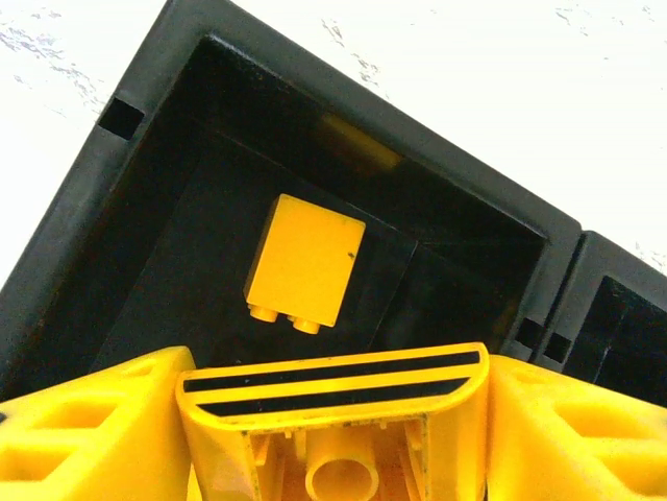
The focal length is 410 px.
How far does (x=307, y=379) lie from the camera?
81 mm

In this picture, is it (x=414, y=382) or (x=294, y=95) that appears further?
(x=294, y=95)

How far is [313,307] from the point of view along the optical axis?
0.460ft

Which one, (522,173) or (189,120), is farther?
(522,173)

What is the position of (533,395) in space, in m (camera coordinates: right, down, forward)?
(0.036, 0.026, 0.072)

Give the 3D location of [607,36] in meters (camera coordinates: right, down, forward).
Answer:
(0.144, -0.111, 0.212)

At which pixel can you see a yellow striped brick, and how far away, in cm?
(334,408), 7.3 cm

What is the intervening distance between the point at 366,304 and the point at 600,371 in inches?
5.25

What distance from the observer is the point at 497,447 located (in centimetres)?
8.0

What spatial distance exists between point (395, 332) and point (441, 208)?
61mm

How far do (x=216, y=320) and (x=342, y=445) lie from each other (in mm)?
99

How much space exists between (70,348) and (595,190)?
240mm

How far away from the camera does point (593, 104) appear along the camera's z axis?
0.690 ft

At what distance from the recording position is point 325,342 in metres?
0.17

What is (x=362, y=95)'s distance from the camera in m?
0.10

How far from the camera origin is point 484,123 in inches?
7.67

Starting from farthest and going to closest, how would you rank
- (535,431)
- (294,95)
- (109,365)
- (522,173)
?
(522,173), (109,365), (294,95), (535,431)

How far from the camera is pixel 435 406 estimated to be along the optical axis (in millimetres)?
72
